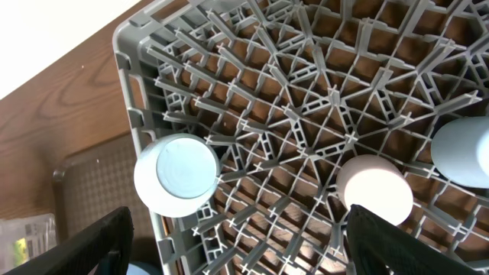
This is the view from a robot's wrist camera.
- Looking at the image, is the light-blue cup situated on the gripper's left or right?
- Right
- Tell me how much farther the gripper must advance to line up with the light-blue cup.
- 13.7 cm
